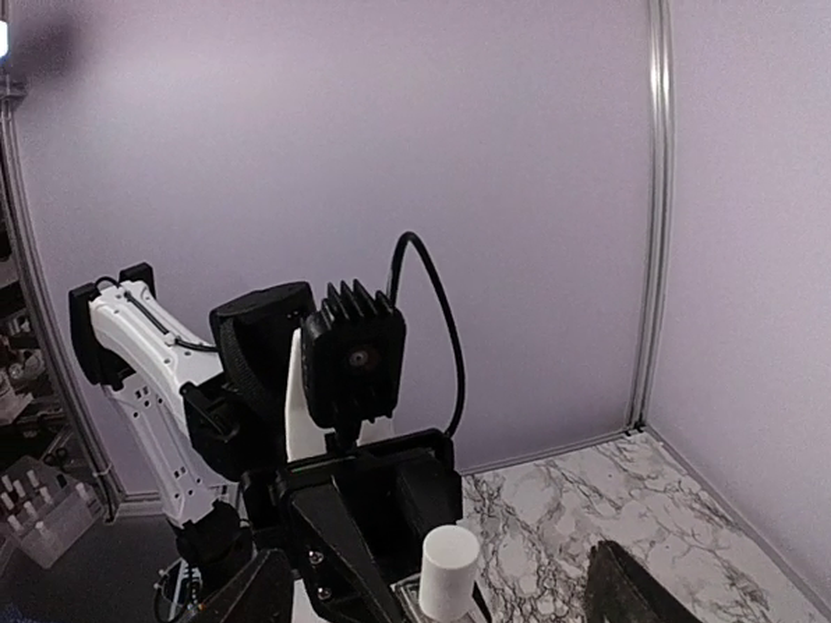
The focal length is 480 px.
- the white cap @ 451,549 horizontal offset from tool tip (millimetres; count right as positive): 4
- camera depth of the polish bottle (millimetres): 125
